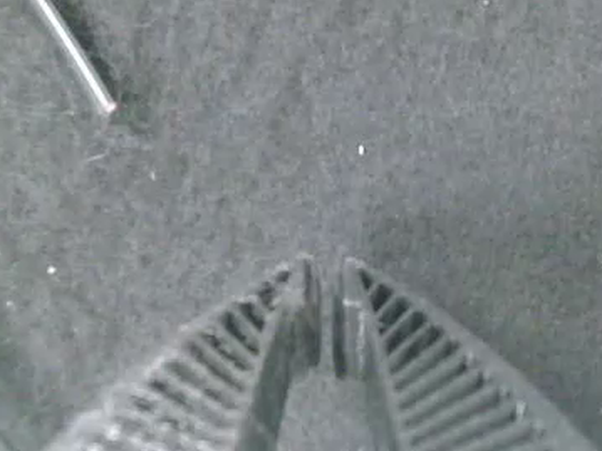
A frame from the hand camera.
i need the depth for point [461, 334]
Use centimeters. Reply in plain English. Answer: Point [461, 334] sits 10.5 centimeters from the camera.
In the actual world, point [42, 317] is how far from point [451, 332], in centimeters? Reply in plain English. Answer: A straight line from point [42, 317] to point [451, 332] would be 7.5 centimeters long.
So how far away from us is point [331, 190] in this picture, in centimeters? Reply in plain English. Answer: Point [331, 190] sits 13.1 centimeters from the camera.
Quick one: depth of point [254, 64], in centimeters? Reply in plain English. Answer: Point [254, 64] has a depth from the camera of 13.3 centimeters.
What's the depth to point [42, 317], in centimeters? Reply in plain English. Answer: Measured from the camera, point [42, 317] is 14.1 centimeters away.
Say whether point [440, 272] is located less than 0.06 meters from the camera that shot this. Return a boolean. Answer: false
